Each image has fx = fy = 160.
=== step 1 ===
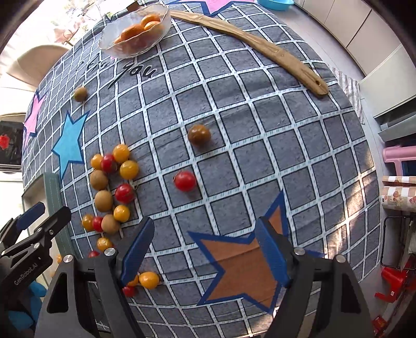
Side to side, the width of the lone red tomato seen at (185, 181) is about 2.1 cm.
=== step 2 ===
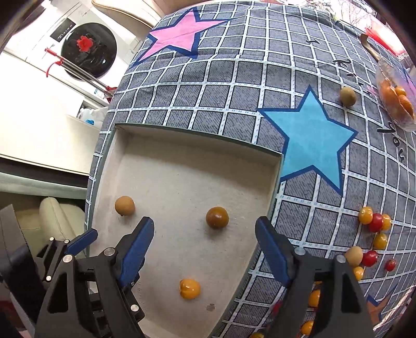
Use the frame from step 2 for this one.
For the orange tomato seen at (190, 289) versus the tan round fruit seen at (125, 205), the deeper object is the tan round fruit.
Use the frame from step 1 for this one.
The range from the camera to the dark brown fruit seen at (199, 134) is 14.6 cm.
